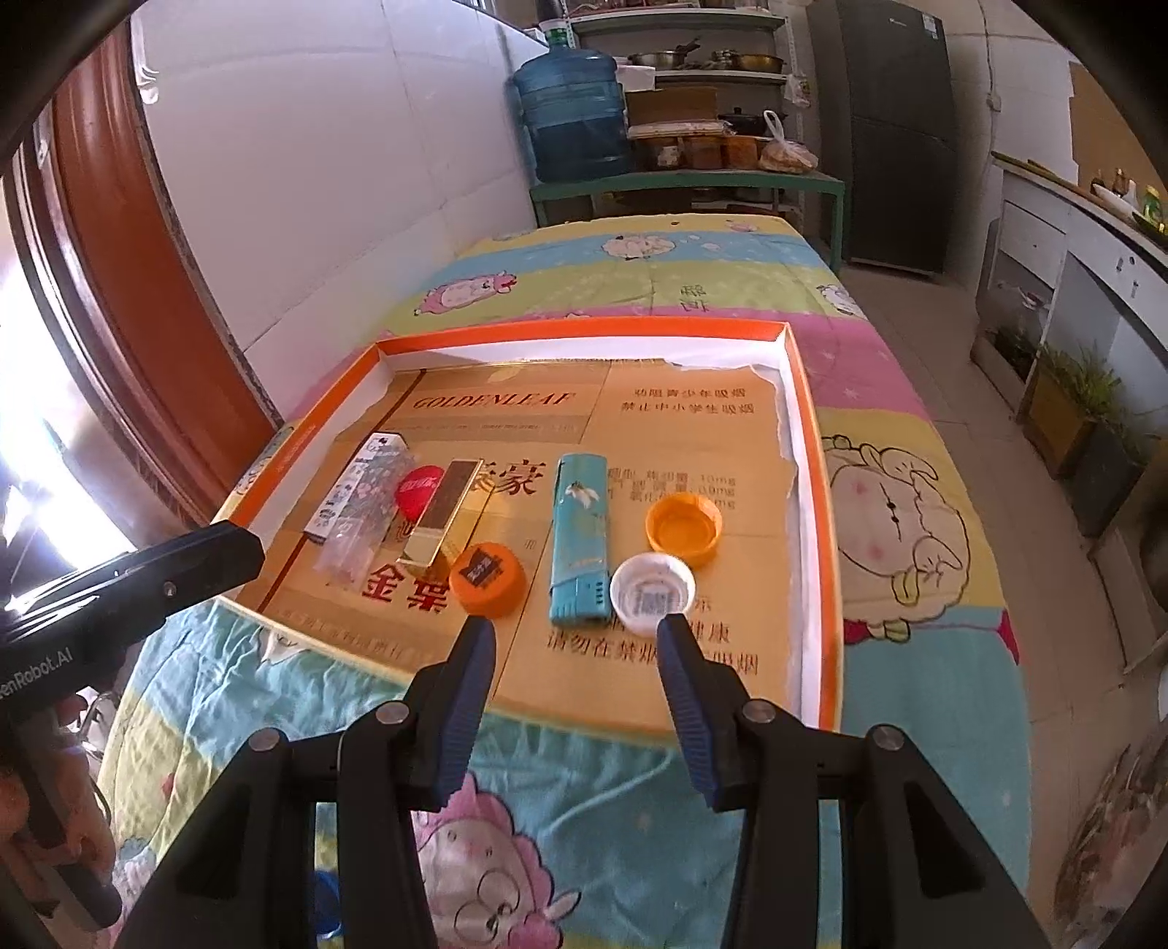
Q: Is the orange cap at 488,581 narrow enough relative to a 7 centimeters gripper opening? Reply YES or NO.
A: YES.
Q: Given a 3.9 centimeters finger opening, is the teal lighter too wide? Reply YES or NO.
A: NO.
Q: How do I get the teal lighter at 582,476 to the location of the white cap at 650,588? Answer in camera directions: left/right, up/down, forward/back. I need it in cm. Use signs: + is right and down and forward.
A: [2.5, 4.3, -3.5]
Q: With respect to the orange cap at 488,581, what is the relative position of the white cap at 650,588 along the camera's left/right, up/down and forward/back axes? I need it in cm. Positive means right and down and forward.
A: [6.1, 0.1, -0.9]
